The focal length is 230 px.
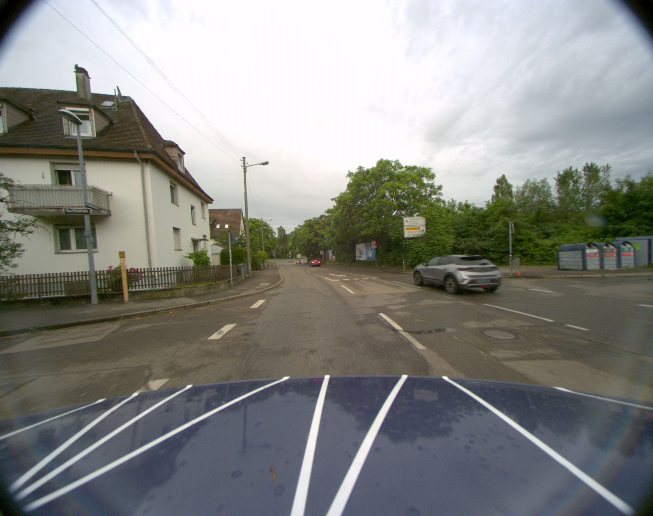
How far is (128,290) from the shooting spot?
816cm

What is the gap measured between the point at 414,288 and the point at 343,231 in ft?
57.5

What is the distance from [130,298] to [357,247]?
30397 mm

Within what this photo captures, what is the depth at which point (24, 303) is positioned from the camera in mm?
7541

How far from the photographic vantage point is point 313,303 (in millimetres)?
8606

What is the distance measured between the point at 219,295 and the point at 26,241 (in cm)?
936

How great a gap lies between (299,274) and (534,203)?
2789 centimetres

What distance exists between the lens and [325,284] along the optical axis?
14.2m

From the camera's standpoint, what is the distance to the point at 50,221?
10.7m

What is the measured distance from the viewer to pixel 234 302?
915 centimetres

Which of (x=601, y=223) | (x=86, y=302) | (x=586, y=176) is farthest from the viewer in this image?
(x=586, y=176)

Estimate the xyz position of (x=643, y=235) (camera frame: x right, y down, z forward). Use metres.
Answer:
(22.52, -1.74, 16.35)

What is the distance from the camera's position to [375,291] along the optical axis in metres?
10.4

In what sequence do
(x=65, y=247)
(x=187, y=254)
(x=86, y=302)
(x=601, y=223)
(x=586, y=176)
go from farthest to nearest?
1. (x=586, y=176)
2. (x=601, y=223)
3. (x=187, y=254)
4. (x=65, y=247)
5. (x=86, y=302)

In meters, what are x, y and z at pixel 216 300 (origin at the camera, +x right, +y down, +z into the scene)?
(-4.40, 1.58, 9.03)

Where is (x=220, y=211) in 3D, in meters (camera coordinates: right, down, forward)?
(-20.47, -9.25, 43.61)

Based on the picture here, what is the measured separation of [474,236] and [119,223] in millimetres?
29945

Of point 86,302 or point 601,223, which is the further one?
point 601,223

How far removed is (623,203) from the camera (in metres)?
17.6

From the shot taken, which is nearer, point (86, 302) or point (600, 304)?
point (600, 304)

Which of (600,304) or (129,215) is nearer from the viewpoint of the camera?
(600,304)

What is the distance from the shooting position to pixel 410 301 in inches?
319

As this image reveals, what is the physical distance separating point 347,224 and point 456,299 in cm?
1930
